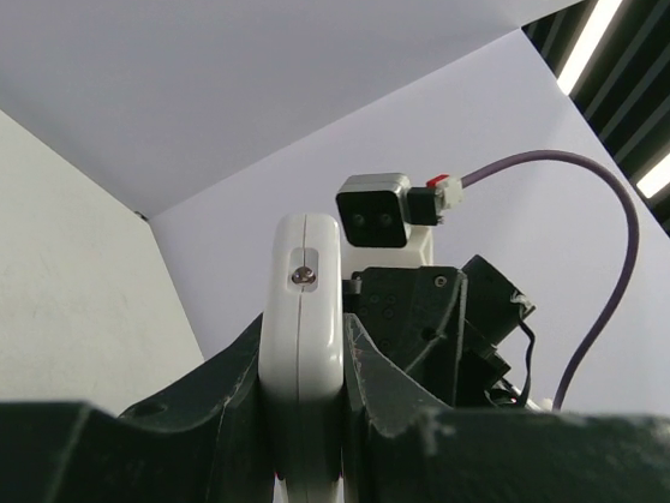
Point (202,389) appears at a camera distance of 3 in.
Straight-line distance, point (444,311) to point (377,121): 33 in.
The z-distance from the camera to point (383,204) is 11 in.
In this photo, of point (377,121) and point (668,55), the more distant one is point (668,55).
